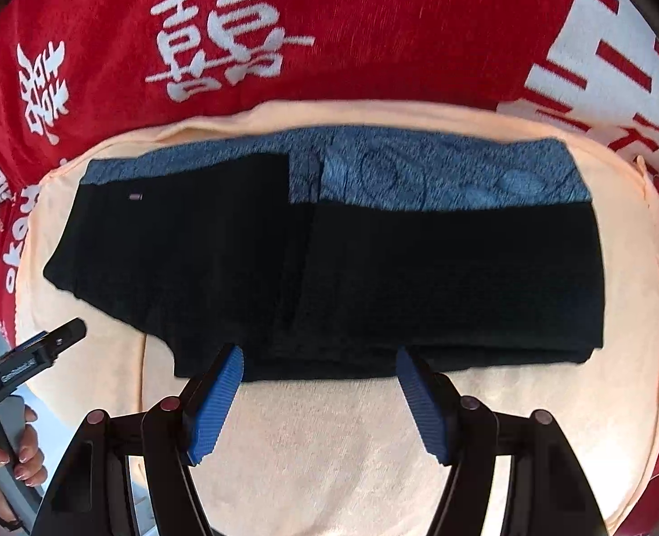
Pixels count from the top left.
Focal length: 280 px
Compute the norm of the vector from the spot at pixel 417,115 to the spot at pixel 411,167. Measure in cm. 7.6 centimeters
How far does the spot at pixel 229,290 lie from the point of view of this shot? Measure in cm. 19.8 centimeters
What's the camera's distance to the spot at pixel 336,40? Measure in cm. 16.3 centimeters
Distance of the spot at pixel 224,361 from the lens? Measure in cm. 9.4 centimeters
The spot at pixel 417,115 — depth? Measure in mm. 214 millimeters
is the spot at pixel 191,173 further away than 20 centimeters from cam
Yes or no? yes
